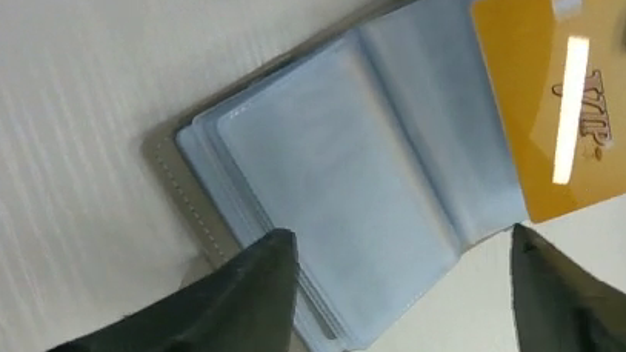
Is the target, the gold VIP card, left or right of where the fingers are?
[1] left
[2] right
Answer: [2] right
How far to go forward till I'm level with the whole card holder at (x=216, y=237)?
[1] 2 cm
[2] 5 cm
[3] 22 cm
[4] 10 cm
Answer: [1] 2 cm
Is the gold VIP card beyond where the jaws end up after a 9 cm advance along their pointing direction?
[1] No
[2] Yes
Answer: [1] No
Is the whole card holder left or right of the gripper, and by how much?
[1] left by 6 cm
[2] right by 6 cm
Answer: [1] left by 6 cm
